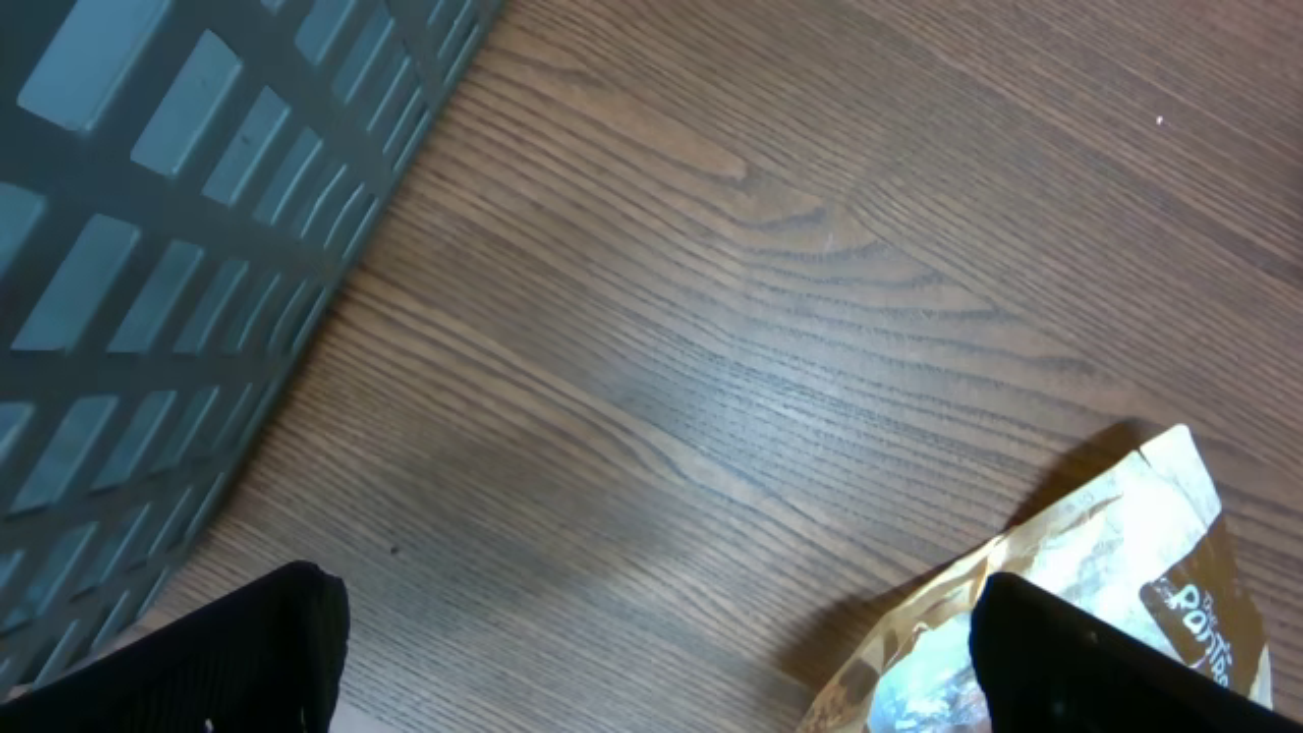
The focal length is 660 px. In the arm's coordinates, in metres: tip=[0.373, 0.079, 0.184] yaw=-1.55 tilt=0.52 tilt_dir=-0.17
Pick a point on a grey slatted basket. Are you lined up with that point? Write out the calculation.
Grey slatted basket: at (214, 121)
Going straight down, the gripper lands at: (606, 469)
Gap right in the picture ≈ -0.083 m
Gap up in the picture ≈ 0.085 m
Picture right, in the arm's axes = (cos(yaw), sin(yaw)) = (cos(-1.55), sin(-1.55)) = (0.021, -1.000)
Picture up, in the arm's axes = (-sin(yaw), cos(yaw)) = (1.000, 0.021)
Move = gap right * picture right + gap up * picture up = -0.083 * (0.021, -1.000) + 0.085 * (1.000, 0.021) = (0.083, 0.085) m
Target = tip + move = (0.373, 0.079) + (0.083, 0.085) = (0.456, 0.164) m
Distance to move = sqrt(0.083^2 + 0.085^2) = 0.119 m
Lined up (within 0.02 m)? 0.119 >= 0.02, so no
